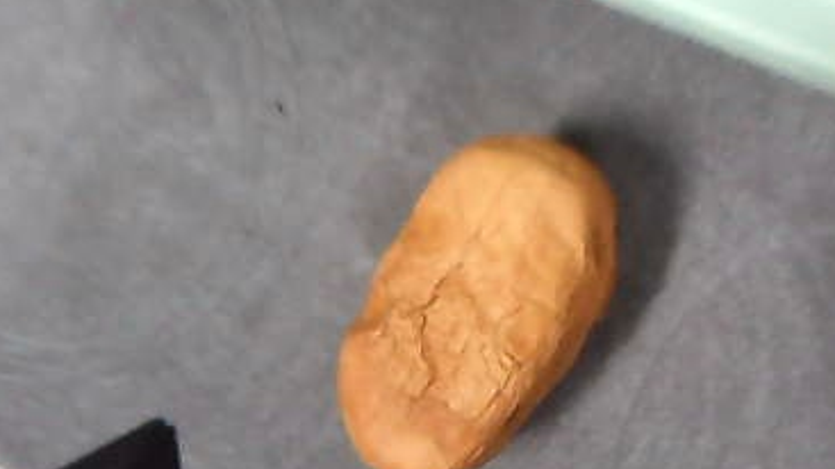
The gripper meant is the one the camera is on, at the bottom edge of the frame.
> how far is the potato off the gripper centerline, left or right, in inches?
Left: 0.6 inches.
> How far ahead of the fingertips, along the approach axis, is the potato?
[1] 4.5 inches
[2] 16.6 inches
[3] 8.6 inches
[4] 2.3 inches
1
